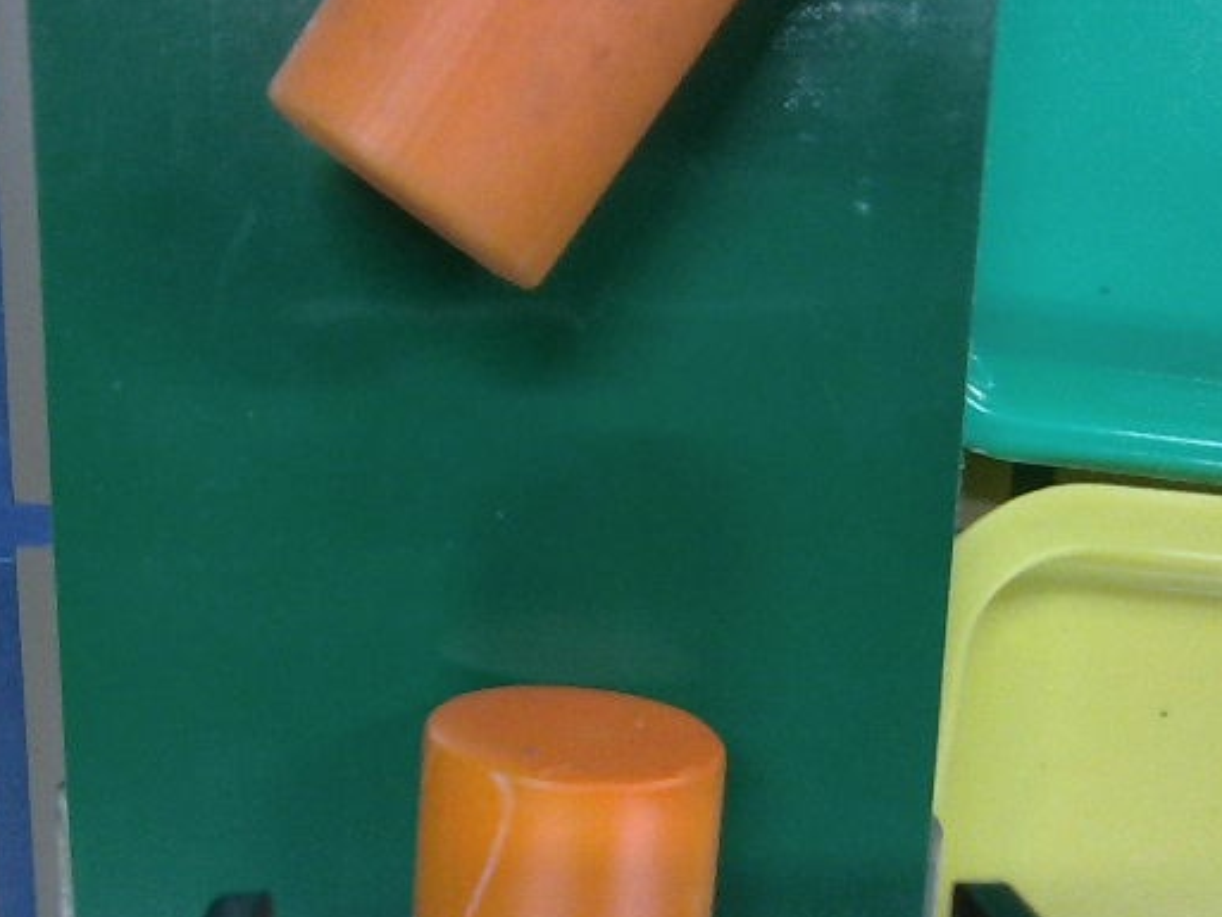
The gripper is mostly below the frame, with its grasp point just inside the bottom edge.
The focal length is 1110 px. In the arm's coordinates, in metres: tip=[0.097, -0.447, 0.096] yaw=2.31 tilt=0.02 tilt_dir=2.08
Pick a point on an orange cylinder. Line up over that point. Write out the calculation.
Orange cylinder: pixel (484, 79)
Spot straight below the gripper: (605, 913)
Gap right in the image ≈ -0.014 m
Gap up in the image ≈ 0.112 m
Image right, in the arm's axes = (cos(yaw), sin(yaw)) = (cos(2.31), sin(2.31)) = (-0.674, 0.739)
Image up, in the arm's axes = (-sin(yaw), cos(yaw)) = (-0.739, -0.674)
Move = gap right · image right + gap up · image up = -0.014 · (-0.674, 0.739) + 0.112 · (-0.739, -0.674) = (-0.073, -0.086) m
New position = tip + move = (0.097, -0.447) + (-0.073, -0.086) = (0.024, -0.533) m
Length of the move = √((-0.073)² + (-0.086)²) = 0.113 m
Lined up before the move (within 0.02 m)? 0.113 ≥ 0.02, so no
